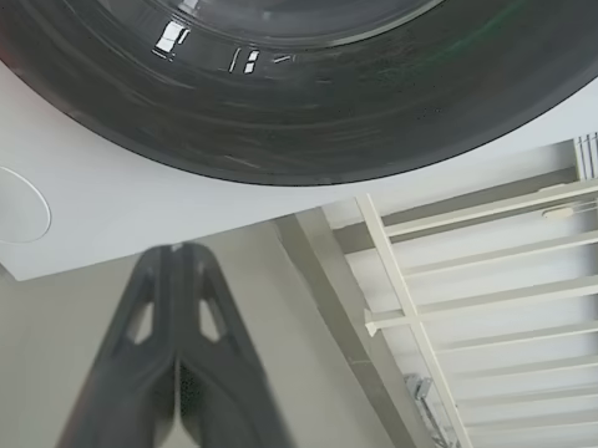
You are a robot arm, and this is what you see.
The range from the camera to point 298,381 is 1.57 meters.
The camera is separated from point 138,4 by 0.41 meters.
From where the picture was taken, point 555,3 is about 0.39 meters away.
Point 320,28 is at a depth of 0.43 meters.
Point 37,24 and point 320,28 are 0.20 meters apart.
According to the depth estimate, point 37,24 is 0.38 meters from the camera.
